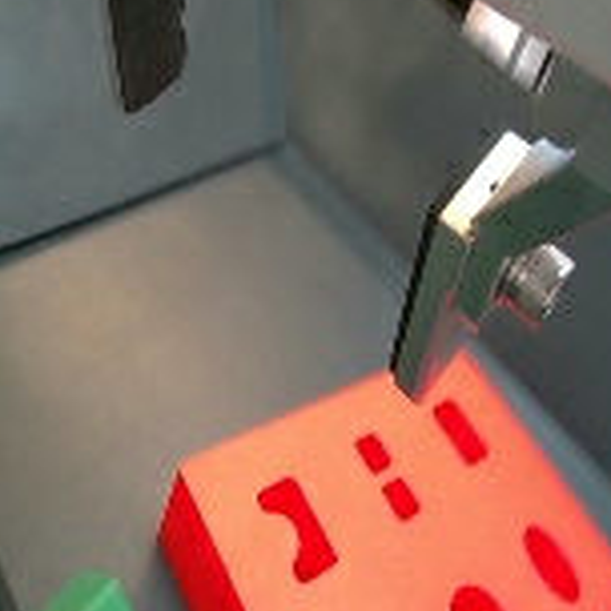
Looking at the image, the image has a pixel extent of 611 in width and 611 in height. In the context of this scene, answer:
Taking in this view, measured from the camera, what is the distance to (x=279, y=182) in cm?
57.8

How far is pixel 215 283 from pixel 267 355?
0.198 ft

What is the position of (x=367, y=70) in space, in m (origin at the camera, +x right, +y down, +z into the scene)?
(0.055, -0.158, 0.574)

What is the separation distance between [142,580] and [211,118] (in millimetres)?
322

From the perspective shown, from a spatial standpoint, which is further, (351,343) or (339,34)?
(339,34)

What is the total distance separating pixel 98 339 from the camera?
39.4 centimetres

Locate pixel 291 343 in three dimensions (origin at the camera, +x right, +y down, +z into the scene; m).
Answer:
(-0.011, 0.021, 0.464)

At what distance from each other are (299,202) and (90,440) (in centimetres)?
28.2

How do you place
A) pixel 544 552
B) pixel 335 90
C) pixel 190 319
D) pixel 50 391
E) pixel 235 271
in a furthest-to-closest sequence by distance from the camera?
pixel 335 90
pixel 235 271
pixel 190 319
pixel 544 552
pixel 50 391

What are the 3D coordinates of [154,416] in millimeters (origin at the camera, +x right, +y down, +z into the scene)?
(-93, 51, 379)

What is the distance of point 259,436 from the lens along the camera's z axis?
1.102 feet

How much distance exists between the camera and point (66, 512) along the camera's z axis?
321 mm

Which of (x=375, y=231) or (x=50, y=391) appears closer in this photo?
(x=50, y=391)

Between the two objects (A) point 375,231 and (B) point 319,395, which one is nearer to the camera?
(B) point 319,395

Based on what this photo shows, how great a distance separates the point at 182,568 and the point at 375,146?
356 mm

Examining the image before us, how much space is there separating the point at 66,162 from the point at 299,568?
26.7 centimetres

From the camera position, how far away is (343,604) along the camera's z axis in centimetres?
29.9

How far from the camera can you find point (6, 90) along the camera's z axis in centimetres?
40.3

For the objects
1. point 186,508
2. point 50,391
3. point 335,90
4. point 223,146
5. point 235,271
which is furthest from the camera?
point 335,90

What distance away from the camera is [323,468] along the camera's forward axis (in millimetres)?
341

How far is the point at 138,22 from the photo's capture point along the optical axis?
15.1 centimetres

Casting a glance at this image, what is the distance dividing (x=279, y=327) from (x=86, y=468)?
0.568 feet

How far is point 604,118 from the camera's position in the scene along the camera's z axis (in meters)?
0.10
